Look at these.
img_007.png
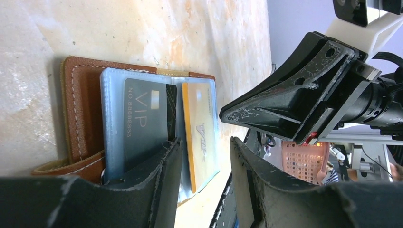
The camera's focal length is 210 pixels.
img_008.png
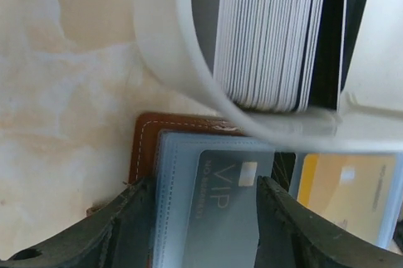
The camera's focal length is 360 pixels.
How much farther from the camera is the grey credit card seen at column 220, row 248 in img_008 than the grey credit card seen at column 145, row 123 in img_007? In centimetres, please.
5.0 cm

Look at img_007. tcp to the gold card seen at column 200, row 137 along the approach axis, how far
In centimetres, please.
1.3 cm

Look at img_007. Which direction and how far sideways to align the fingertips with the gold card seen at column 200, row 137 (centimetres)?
Left 0.4 cm

